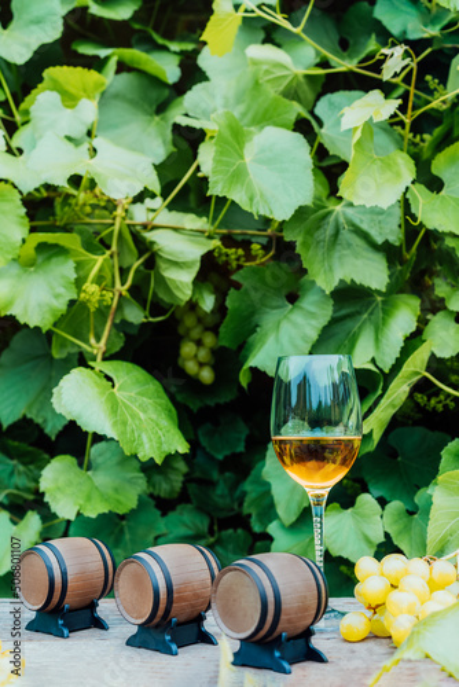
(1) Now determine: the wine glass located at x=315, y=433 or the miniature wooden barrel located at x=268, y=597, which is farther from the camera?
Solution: Between the wine glass located at x=315, y=433 and the miniature wooden barrel located at x=268, y=597, the greater distance from the camera belongs to the wine glass.
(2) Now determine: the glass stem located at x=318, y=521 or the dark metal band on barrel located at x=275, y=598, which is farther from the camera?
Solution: Between the glass stem located at x=318, y=521 and the dark metal band on barrel located at x=275, y=598, the greater distance from the camera belongs to the glass stem.
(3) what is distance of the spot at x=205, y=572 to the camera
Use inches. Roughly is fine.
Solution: The spot at x=205, y=572 sits 31 in from the camera.
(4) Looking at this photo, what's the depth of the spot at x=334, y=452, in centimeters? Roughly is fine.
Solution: The spot at x=334, y=452 lies at roughly 84 cm from the camera.
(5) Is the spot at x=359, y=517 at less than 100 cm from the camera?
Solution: No.
